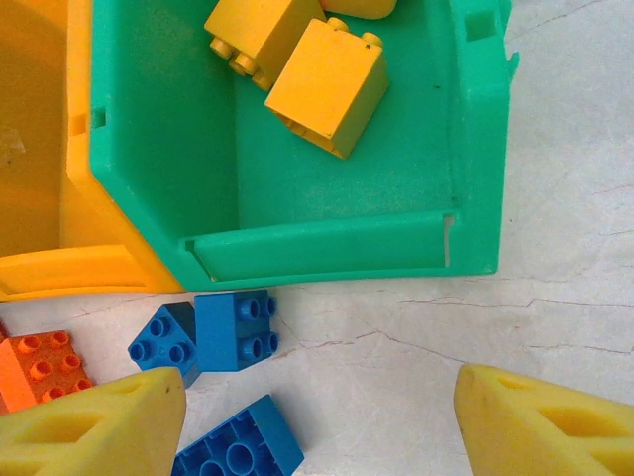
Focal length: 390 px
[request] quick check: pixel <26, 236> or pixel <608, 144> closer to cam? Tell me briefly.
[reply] Between pixel <26, 236> and pixel <608, 144>, the one closer to the camera is pixel <608, 144>.
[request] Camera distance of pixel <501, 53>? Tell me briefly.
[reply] The range from the camera to pixel <501, 53> is 86 mm.
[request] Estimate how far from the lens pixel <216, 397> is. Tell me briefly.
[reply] Relative to the camera, pixel <216, 397> sits at a depth of 191 mm.
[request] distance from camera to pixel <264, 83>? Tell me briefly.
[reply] Looking through the camera, pixel <264, 83> is about 179 mm away.
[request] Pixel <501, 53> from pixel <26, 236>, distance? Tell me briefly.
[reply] The estimated distance from pixel <26, 236> to pixel <501, 53> is 238 mm.
